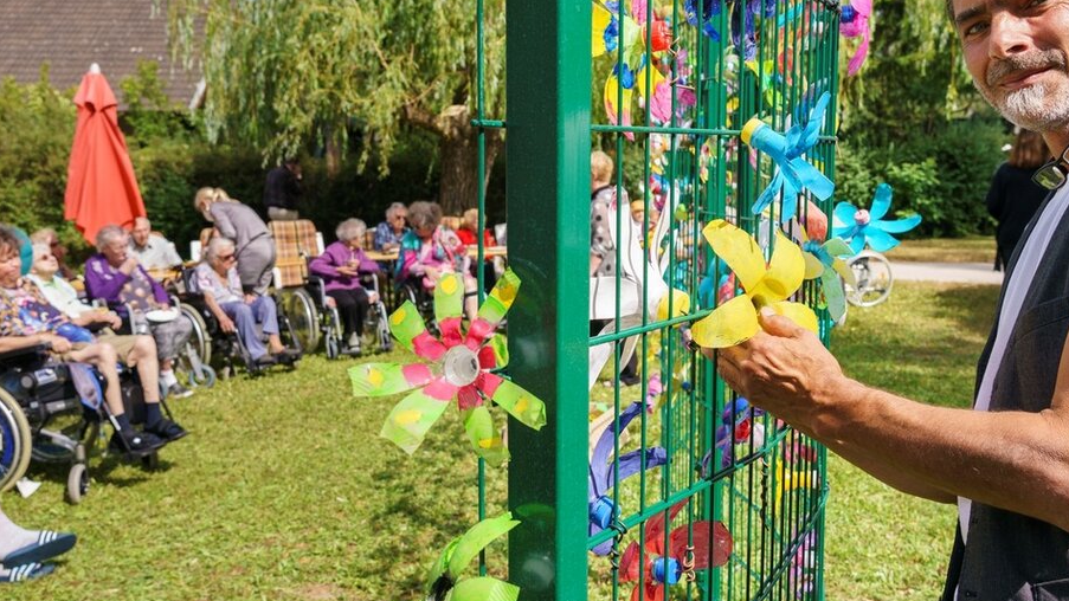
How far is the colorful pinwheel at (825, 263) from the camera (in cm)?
143.8
